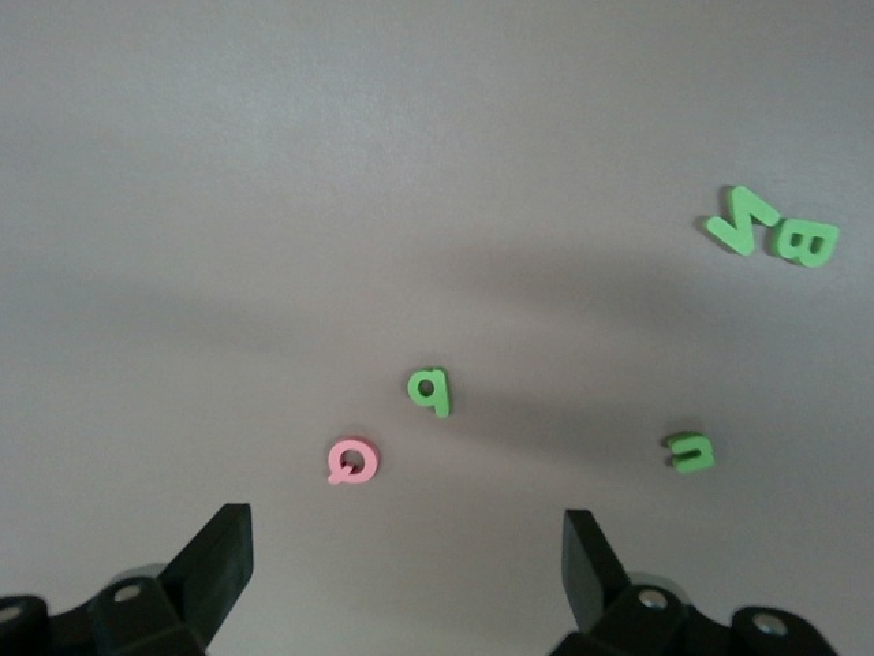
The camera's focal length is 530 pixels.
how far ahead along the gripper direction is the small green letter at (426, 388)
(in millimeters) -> approximately 185 mm
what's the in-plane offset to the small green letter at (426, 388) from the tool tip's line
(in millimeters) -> right by 0 mm, up by 10 mm
